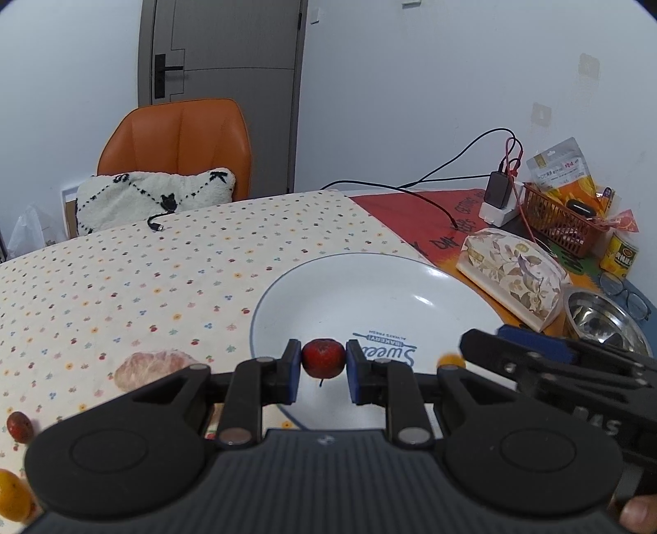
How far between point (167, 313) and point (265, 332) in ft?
0.39

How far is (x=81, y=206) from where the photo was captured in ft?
2.02

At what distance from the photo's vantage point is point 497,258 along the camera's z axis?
12.38 inches

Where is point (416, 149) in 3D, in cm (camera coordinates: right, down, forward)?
(31.5, -43.0, 95.9)

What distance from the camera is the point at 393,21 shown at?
82.3cm

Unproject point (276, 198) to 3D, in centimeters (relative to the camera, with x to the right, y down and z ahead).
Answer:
(-8.2, -12.9, 50.5)

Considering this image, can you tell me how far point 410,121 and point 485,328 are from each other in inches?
36.44

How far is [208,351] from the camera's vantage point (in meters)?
0.23

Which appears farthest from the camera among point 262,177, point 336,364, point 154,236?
point 262,177

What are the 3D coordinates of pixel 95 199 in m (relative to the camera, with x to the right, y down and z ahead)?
(-0.606, -0.199, 0.618)

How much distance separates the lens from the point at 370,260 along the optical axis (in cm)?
29.9

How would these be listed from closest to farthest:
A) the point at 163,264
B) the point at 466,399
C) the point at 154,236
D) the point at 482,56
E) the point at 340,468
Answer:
1. the point at 340,468
2. the point at 466,399
3. the point at 163,264
4. the point at 154,236
5. the point at 482,56

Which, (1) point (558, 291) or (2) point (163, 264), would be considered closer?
(1) point (558, 291)

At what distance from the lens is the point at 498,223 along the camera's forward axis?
522 mm

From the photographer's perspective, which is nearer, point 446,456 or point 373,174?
point 446,456

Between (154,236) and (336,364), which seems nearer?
(336,364)

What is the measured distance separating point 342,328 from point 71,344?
10.30 inches

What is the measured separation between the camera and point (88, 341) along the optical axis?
0.711 feet

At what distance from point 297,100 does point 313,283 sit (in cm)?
165.2

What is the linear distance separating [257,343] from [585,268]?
0.60 meters

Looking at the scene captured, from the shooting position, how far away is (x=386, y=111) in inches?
40.37

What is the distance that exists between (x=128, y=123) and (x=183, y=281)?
2.425ft

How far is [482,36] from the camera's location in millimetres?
582
